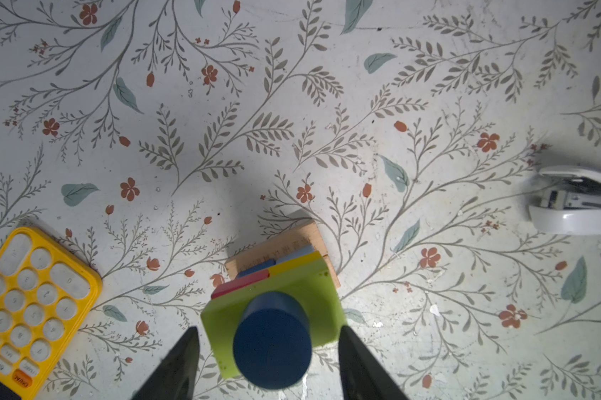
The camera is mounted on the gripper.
Tell me the along-axis distance from the gripper's tips to the yellow calculator.
85 mm
Tell me the sideways offset of the blue cylinder relative to the end effector.
2 mm right
What's the depth of the blue cylinder in this frame?
90 mm
